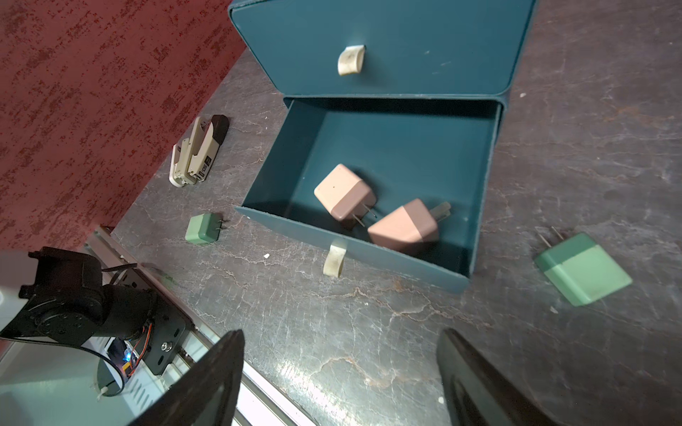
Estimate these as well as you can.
To push the pinkish beige plug at (x=344, y=194) toward the mint green plug at (x=204, y=224), should I put my hand on the left or right side of the pinkish beige plug at (x=344, y=194), as seen from the camera? Answer: right
Imagine looking back at the camera from the far side of the scene. Would the pinkish beige plug at (x=344, y=194) be on your right or left compared to the mint green plug at (x=204, y=224)? Answer: left
